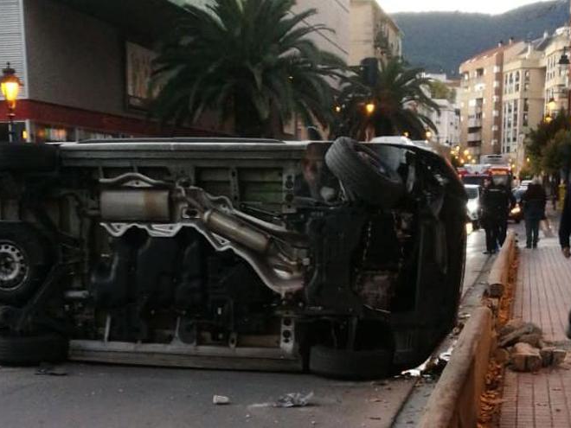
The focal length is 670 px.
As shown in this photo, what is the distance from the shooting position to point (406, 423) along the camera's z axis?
184 inches

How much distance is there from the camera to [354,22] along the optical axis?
249ft

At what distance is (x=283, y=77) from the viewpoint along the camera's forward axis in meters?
24.9

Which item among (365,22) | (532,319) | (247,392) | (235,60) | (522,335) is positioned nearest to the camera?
(247,392)

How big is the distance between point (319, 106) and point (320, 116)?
1.67 ft

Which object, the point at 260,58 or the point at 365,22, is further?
the point at 365,22

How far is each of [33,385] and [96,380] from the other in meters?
0.50

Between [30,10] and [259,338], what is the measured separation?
17456 mm

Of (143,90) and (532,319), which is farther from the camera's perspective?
(143,90)

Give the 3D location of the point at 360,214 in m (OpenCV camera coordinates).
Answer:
(0.59, 0.00, 5.35)

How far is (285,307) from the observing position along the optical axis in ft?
18.3

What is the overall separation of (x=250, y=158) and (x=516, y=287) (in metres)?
6.11

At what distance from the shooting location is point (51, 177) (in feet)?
19.3

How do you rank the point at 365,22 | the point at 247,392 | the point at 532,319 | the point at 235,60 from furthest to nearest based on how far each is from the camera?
the point at 365,22, the point at 235,60, the point at 532,319, the point at 247,392

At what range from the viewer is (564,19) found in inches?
498

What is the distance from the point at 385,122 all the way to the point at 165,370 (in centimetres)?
3715

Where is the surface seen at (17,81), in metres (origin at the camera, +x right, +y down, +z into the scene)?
(-6.28, -3.10, 15.57)

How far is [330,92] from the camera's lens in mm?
27548

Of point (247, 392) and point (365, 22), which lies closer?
point (247, 392)

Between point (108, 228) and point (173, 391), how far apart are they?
1522 mm

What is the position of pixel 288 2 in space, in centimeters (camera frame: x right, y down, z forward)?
(11, -788, 2498)

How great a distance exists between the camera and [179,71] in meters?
24.6

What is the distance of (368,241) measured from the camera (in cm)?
542
